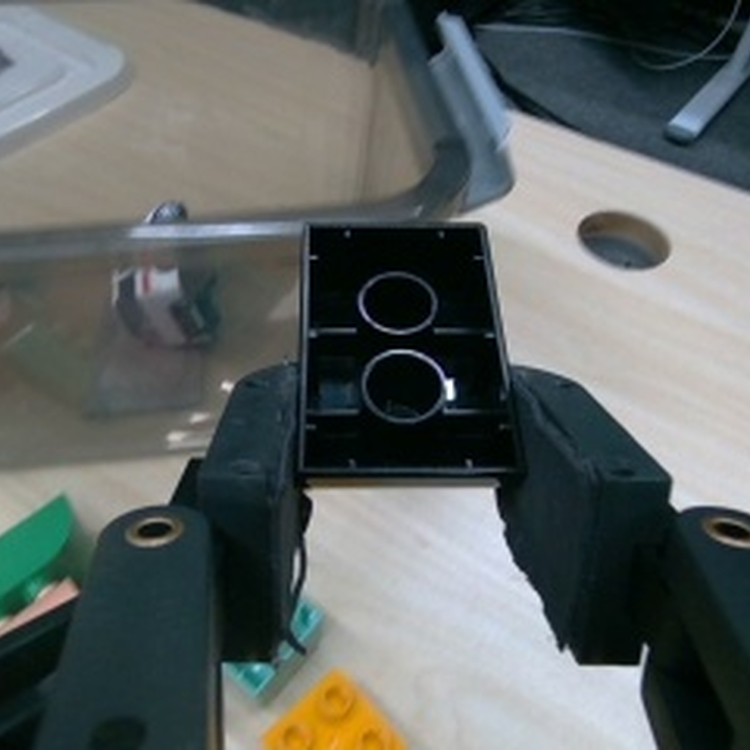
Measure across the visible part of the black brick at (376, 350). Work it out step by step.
Physical span: about 2.9 cm
Edges: (302, 352), (505, 349)
Span in pixels = sqrt((505 - 302)^2 + (352 - 349)^2) = 203 px
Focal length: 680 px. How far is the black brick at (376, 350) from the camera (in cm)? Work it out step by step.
Depth = focal length * physical span / span in pixels = 680 * 2.9 / 203 = 9.7 cm
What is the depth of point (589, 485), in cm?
6.9
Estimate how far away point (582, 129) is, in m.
1.607
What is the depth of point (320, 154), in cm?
32.0
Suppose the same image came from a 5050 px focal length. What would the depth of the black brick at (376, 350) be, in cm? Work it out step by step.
Depth = focal length * physical span / span in pixels = 5050 * 2.9 / 203 = 72.1 cm
